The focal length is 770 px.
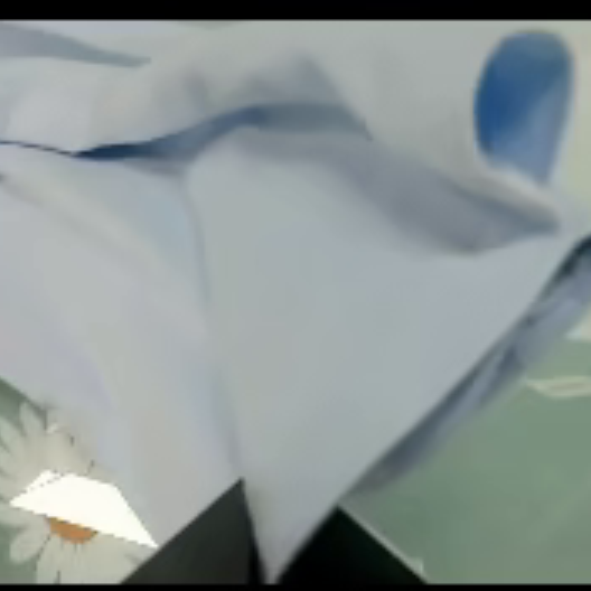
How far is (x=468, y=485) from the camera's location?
0.308 m

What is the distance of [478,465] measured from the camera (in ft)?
0.999

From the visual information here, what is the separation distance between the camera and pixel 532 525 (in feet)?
0.984

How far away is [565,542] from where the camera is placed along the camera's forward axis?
0.969 feet

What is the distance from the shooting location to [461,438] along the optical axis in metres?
0.305

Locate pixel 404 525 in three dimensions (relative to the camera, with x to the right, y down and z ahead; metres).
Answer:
(0.046, 0.098, 0.324)

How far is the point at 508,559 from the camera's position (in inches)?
12.07

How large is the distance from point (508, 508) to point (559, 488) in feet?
0.072

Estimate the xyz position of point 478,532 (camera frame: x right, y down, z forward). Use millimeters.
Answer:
(74, 96, 311)

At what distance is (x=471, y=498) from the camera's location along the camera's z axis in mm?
309

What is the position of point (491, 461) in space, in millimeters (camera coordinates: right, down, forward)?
(77, 65, 302)

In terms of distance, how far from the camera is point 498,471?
30.2 cm

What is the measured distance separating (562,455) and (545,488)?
0.016m

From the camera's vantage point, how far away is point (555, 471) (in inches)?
11.49

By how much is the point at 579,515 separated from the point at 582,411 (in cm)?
4.2
